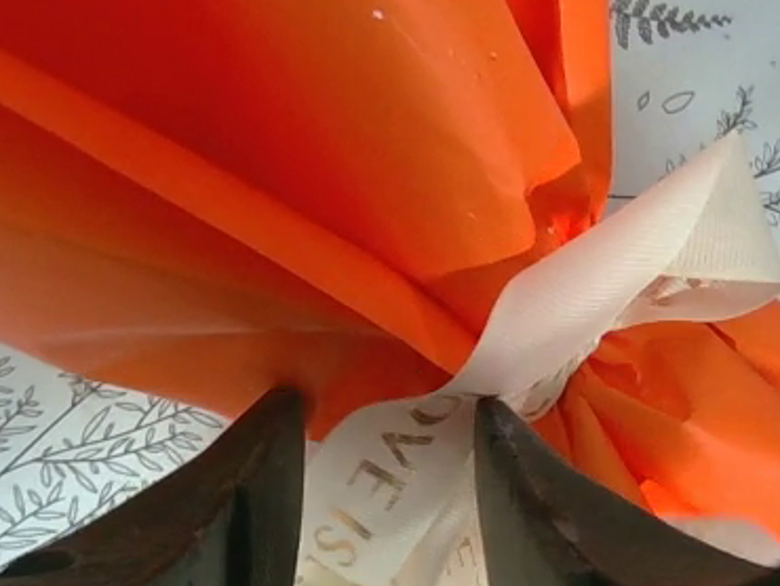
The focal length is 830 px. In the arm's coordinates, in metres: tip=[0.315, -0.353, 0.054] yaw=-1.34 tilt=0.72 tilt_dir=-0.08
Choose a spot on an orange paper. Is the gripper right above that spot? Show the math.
Orange paper: pixel (135, 53)
Going straight down, the gripper lands at: (386, 411)
Error right in the image ~ -0.040 m
Error up in the image ~ 0.060 m
Image right, in the arm's axes = (cos(yaw), sin(yaw)) = (cos(-1.34), sin(-1.34)) = (0.229, -0.973)
Image up, in the arm's axes = (-sin(yaw), cos(yaw)) = (0.973, 0.229)
Move = error right * image right + error up * image up = -0.040 * (0.229, -0.973) + 0.060 * (0.973, 0.229) = (0.049, 0.053) m
Goal = tip + move = (0.315, -0.353) + (0.049, 0.053) = (0.364, -0.300) m
Length of the move = sqrt(0.049**2 + 0.053**2) = 0.072 m
Lined up (within 0.02 m)? 0.072 >= 0.02, so no
